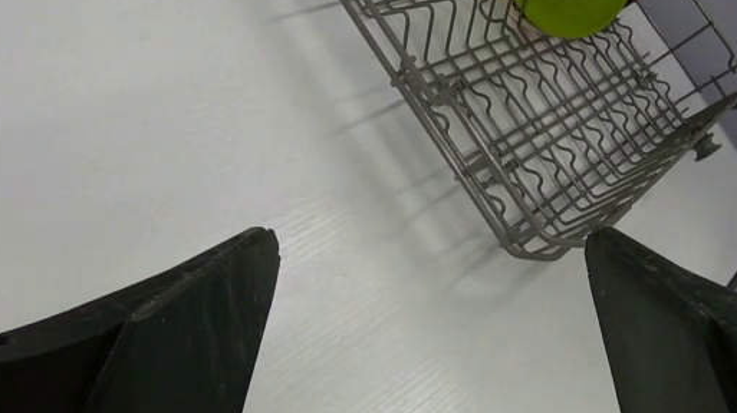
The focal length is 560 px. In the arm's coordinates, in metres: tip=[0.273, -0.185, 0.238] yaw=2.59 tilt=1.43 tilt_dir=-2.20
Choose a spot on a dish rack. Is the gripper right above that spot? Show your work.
Dish rack: at (556, 131)
Spot straight below the gripper: (240, 370)
Error right in the picture: about 0.257 m
Error up in the picture: about 0.248 m
Picture right, in the arm's axes = (cos(yaw), sin(yaw)) = (cos(2.59), sin(2.59)) = (-0.852, 0.524)
Picture up, in the arm's axes = (-sin(yaw), cos(yaw)) = (-0.524, -0.852)
Move = error right * picture right + error up * picture up = 0.257 * (-0.852, 0.524) + 0.248 * (-0.524, -0.852) = (-0.349, -0.077) m
Target = tip + move = (0.273, -0.185) + (-0.349, -0.077) = (-0.076, -0.262) m
Length of the move = sqrt((-0.349)^2 + (-0.077)^2) = 0.357 m
Lined up (within 0.02 m)? 0.357 >= 0.02, so no
